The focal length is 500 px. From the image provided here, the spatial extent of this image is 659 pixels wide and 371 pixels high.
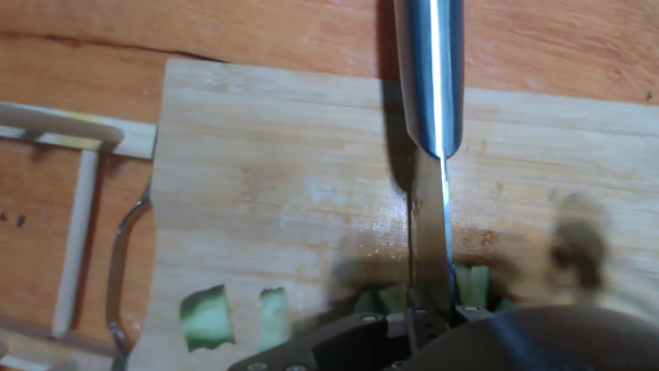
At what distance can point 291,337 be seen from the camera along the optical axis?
0.26 metres

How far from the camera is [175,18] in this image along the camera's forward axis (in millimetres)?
296

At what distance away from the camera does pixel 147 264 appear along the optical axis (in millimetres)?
291

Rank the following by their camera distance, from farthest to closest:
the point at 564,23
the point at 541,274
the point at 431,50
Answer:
the point at 564,23 → the point at 541,274 → the point at 431,50

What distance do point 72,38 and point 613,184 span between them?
1.025ft

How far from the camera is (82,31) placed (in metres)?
0.30

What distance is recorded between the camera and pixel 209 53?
0.962ft

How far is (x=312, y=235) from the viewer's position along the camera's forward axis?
10.45 inches

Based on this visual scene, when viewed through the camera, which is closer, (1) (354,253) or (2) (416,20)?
(2) (416,20)

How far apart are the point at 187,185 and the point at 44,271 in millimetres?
105

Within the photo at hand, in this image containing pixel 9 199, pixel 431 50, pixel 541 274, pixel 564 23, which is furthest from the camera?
pixel 9 199

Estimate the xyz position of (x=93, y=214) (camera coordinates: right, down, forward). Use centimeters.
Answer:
(-13.7, 1.7, 29.5)

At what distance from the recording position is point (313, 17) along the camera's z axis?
28.8 cm

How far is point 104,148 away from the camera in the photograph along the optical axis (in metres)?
0.28

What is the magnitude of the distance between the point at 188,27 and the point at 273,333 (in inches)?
7.12

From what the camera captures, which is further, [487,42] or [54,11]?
[54,11]

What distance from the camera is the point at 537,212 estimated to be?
0.832 ft

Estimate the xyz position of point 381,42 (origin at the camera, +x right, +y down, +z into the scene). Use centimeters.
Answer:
(2.9, -8.1, 28.3)

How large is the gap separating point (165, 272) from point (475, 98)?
0.621 ft

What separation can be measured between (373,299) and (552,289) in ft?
0.30

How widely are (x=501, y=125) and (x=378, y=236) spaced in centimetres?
8.6

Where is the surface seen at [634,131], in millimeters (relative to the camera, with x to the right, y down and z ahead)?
(154, -27, 250)
